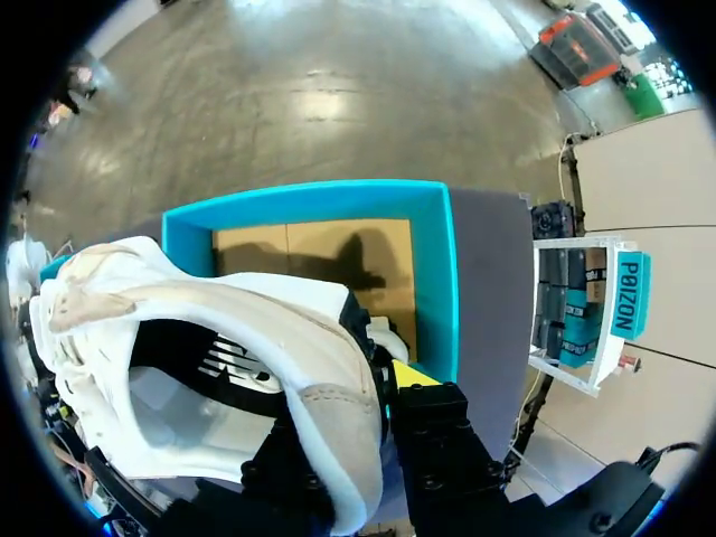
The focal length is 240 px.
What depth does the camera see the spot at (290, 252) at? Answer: 0.371 metres
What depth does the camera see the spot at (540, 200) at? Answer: 1.417 metres
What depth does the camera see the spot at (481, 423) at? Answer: 0.475 metres
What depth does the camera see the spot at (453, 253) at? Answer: 0.276 metres
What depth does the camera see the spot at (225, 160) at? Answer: 1.017 metres
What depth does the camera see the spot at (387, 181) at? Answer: 0.257 metres
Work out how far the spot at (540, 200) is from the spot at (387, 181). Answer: 1.782 metres
